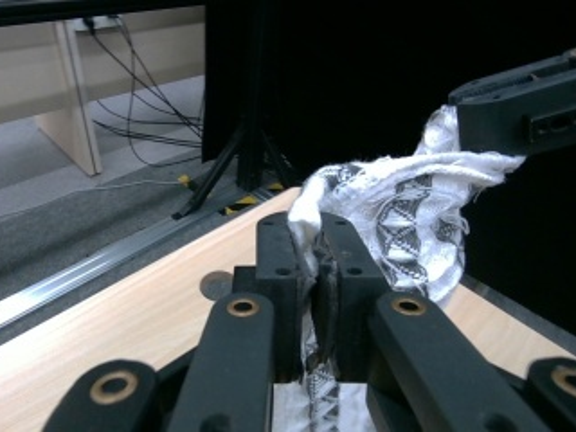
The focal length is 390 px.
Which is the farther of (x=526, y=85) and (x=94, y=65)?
(x=94, y=65)

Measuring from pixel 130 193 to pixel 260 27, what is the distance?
2.675 feet

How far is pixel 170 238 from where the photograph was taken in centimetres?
138.2

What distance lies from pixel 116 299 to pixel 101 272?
87.6 cm

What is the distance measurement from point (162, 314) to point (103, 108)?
1841 mm

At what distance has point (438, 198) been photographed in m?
0.12

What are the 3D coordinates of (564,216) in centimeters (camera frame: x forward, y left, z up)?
(94.3, -64.8, -0.2)

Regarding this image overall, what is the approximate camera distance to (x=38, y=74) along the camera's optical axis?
49.74 inches

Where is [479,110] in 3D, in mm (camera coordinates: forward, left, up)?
(133, -64, 35)

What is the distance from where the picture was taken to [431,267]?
12.4 cm

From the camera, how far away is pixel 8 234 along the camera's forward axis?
1302 millimetres

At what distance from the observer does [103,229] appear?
138.7 cm

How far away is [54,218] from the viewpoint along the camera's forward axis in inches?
54.83

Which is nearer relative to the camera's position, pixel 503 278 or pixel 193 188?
pixel 503 278

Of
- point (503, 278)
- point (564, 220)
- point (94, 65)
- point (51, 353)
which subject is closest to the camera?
point (51, 353)

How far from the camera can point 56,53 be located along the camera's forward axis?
1.26 metres

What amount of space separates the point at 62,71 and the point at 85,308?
3.953 ft

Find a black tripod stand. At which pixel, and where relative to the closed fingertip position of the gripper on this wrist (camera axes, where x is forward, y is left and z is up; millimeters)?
(243,157), offset (1429, 181, 239)
